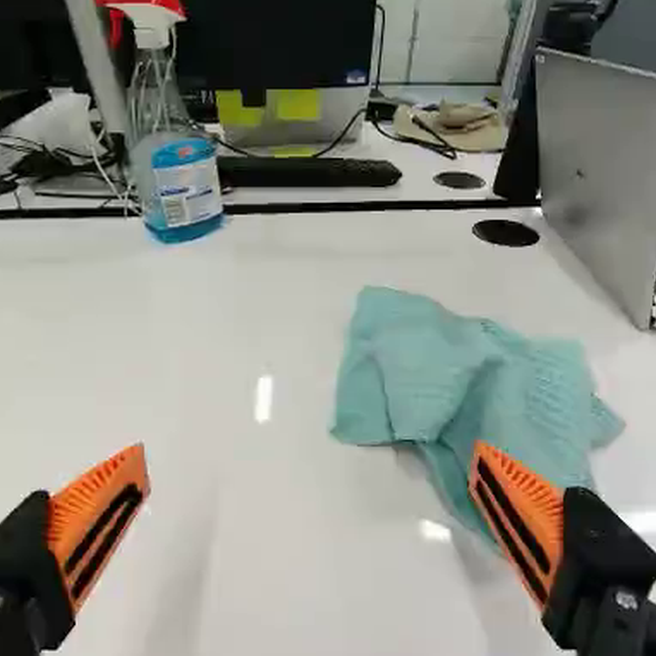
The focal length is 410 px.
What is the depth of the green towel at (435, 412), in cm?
26.5
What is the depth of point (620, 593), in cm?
10.5
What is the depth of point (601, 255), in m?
0.45
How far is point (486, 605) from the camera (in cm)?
21.7
